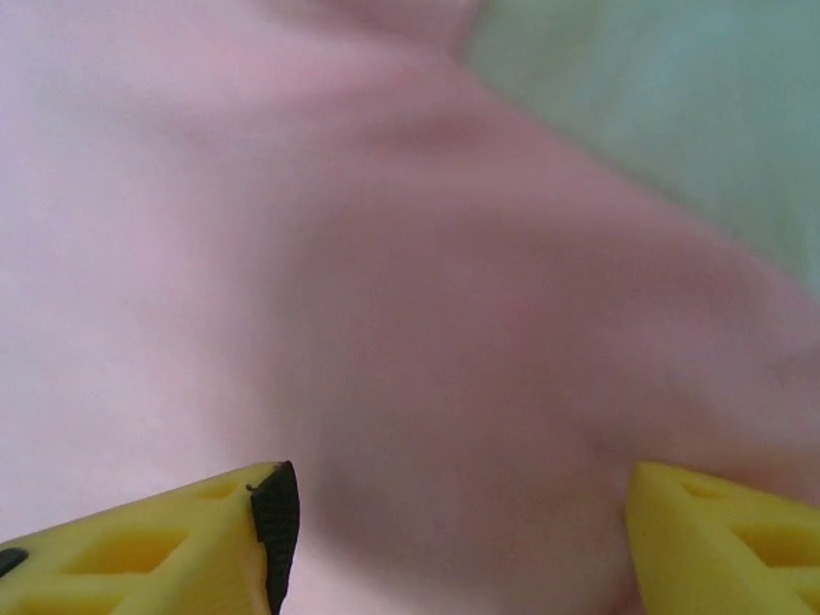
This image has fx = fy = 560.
**distance gripper fingertips→the pink cloth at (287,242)?
[1] 8.5 centimetres
[2] 5.9 centimetres
[3] 12.3 centimetres**
[2] 5.9 centimetres

